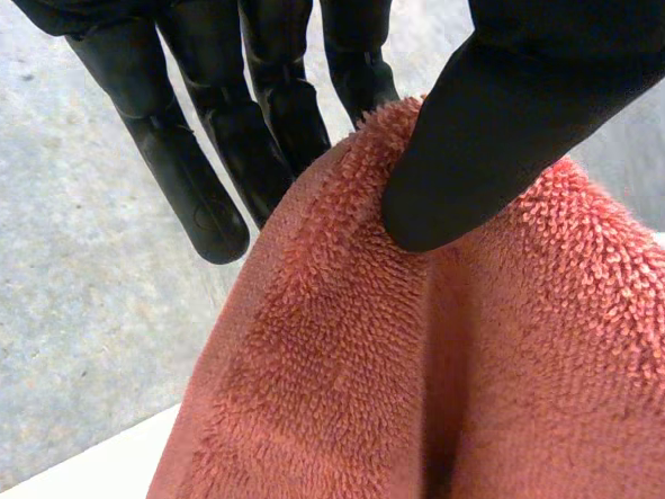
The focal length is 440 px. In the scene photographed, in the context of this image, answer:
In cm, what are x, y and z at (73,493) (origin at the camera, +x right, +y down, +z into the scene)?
(-29.7, 28.0, 50.3)

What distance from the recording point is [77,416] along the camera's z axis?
0.601 m

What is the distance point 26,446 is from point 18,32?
1.745ft

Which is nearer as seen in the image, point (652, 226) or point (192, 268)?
point (192, 268)

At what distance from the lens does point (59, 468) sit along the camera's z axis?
0.580 meters

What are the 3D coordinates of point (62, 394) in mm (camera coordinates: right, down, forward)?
(-364, 196, 592)

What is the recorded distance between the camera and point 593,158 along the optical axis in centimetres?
114.5

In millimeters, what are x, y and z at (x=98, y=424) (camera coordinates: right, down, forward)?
(-327, 244, 613)

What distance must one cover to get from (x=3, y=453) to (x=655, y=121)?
1.678 m

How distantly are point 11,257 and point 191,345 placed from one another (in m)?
0.261

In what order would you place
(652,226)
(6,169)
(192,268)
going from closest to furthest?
(6,169), (192,268), (652,226)

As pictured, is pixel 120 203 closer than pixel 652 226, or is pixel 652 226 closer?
pixel 120 203

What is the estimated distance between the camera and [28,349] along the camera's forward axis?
0.573 meters

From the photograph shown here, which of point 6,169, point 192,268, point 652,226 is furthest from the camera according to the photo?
point 652,226

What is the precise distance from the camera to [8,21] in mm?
554

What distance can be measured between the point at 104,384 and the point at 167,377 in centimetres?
8.4

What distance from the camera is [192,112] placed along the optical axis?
2.176ft

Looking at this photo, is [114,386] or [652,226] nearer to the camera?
[114,386]

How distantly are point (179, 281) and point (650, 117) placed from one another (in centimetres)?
138.1

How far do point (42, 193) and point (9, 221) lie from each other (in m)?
0.051

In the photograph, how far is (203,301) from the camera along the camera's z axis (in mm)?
679

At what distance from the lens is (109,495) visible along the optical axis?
1.559 feet

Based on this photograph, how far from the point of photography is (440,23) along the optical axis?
34.41 inches
